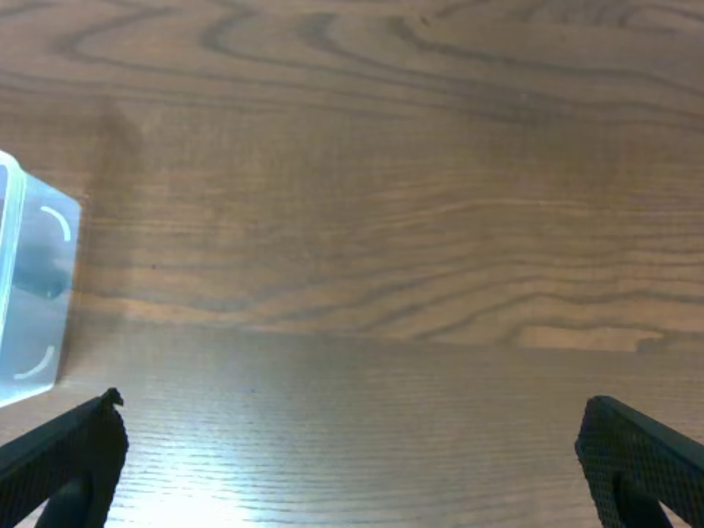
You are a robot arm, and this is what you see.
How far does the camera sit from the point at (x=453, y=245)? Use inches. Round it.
16 in.

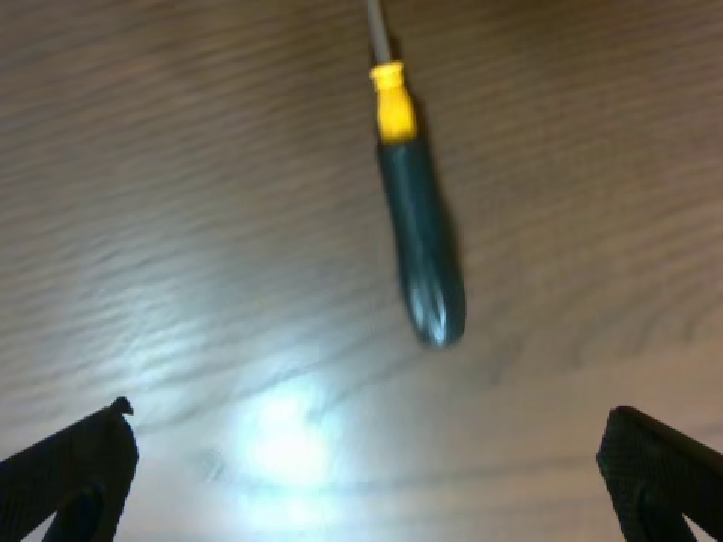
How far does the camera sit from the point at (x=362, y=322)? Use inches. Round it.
7 in.

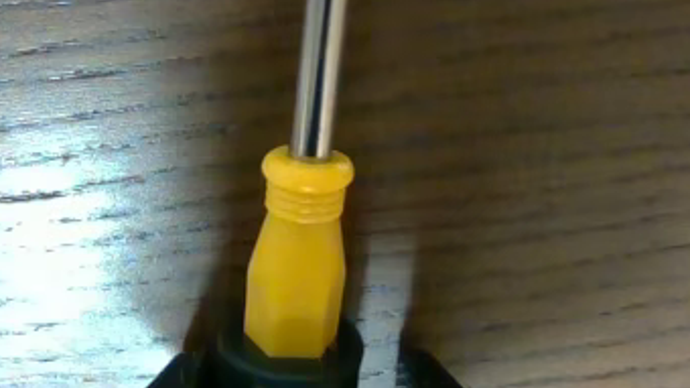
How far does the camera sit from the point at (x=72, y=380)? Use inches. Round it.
4 in.

